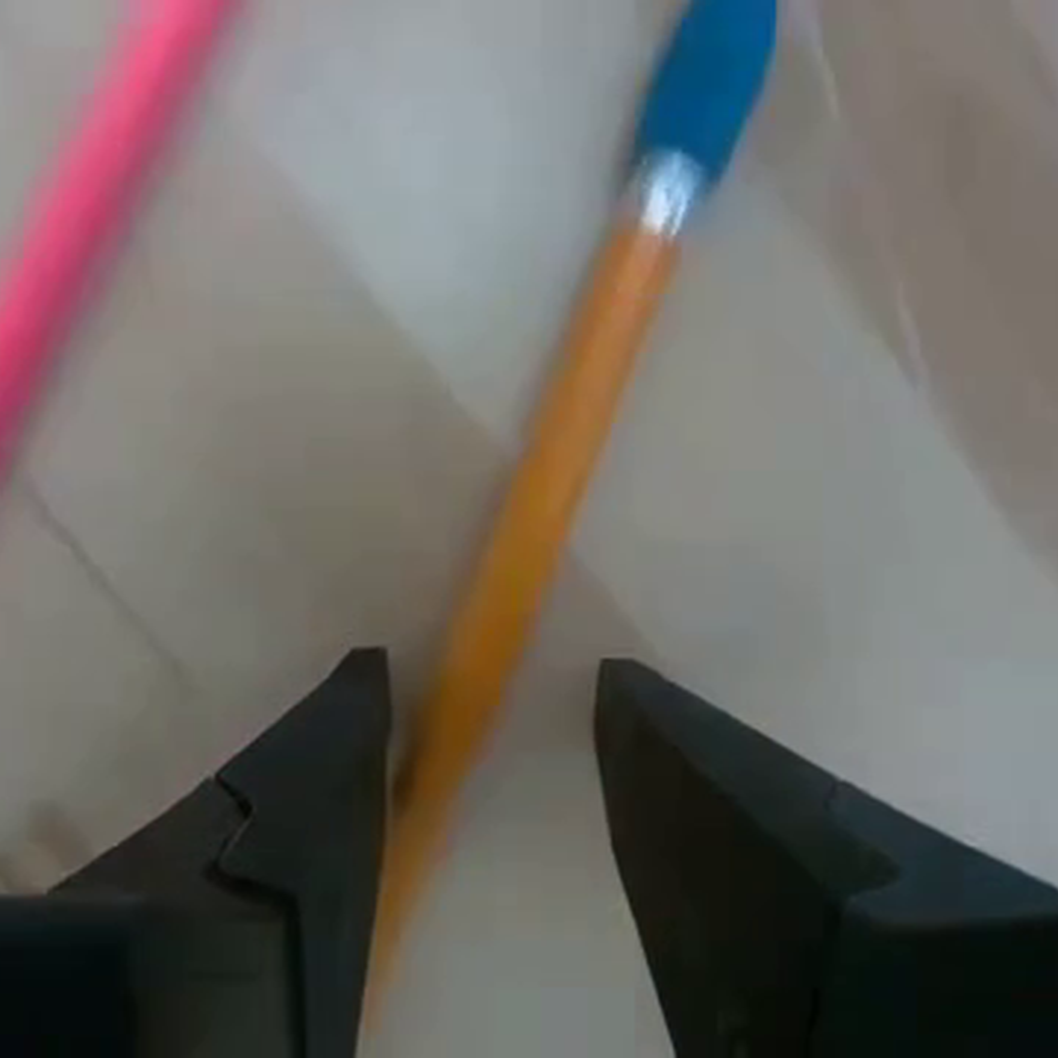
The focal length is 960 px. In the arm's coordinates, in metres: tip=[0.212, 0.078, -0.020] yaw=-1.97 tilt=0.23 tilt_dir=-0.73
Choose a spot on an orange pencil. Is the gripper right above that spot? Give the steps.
Orange pencil: pixel (553, 483)
Where the gripper would land: (495, 698)
Error right in the picture ≈ 0.006 m
Error up in the picture ≈ 0.025 m
Picture right, in the arm's axes = (cos(yaw), sin(yaw)) = (cos(-1.97), sin(-1.97)) = (-0.389, -0.921)
Picture up, in the arm's axes = (-sin(yaw), cos(yaw)) = (0.921, -0.389)
Move = error right · picture right + error up · picture up = 0.006 · (-0.389, -0.921) + 0.025 · (0.921, -0.389) = (0.021, -0.015) m
Target = tip + move = (0.212, 0.078) + (0.021, -0.015) = (0.233, 0.063) m
Distance to move = √(0.021² + (-0.015)²) = 0.026 m
Lined up (within 0.02 m)? 0.026 ≥ 0.02, so no
